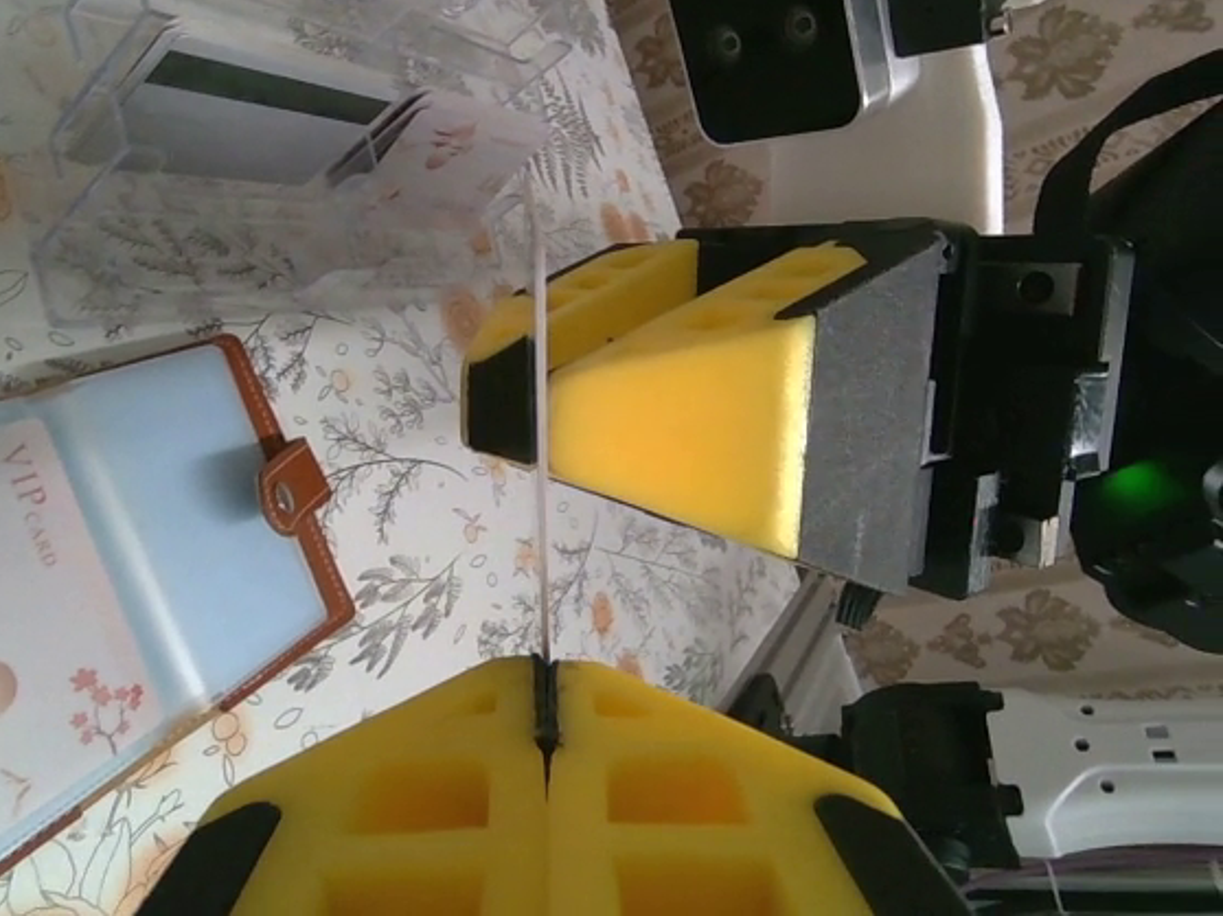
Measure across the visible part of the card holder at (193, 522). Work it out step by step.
Actual span ≈ 9.7 cm
Edge pixels: (1, 403), (107, 787)
Span in the image = √((107 - 1)² + (787 - 403)²) = 398 px
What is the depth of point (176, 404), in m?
0.249
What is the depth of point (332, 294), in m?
0.339
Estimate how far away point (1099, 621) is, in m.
0.656
